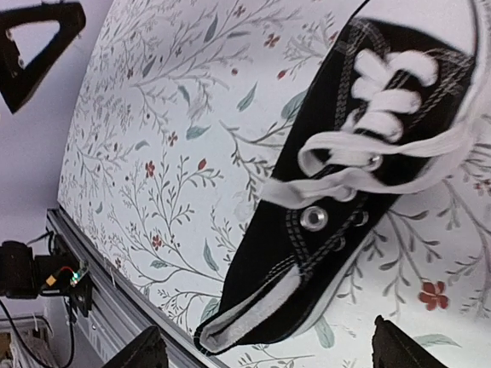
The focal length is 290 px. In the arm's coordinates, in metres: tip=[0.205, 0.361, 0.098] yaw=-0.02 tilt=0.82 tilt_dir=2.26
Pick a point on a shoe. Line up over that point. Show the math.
Shoe: pixel (401, 88)
Where the gripper would land: (350, 293)
Gap right in the picture ≈ 0.047 m
Gap up in the picture ≈ 0.097 m
Picture right, in the arm's axes = (cos(yaw), sin(yaw)) = (cos(-0.02), sin(-0.02)) = (1.000, -0.020)
Picture up, in the arm's axes = (-sin(yaw), cos(yaw)) = (0.020, 1.000)
Move = gap right · picture right + gap up · picture up = 0.047 · (1.000, -0.020) + 0.097 · (0.020, 1.000) = (0.049, 0.096) m
Goal = tip + move = (0.205, 0.361) + (0.049, 0.096) = (0.254, 0.457) m
Distance to move = √(0.049² + 0.096²) = 0.108 m
Lined up before moving (within 0.02 m)? 0.108 ≥ 0.02, so no
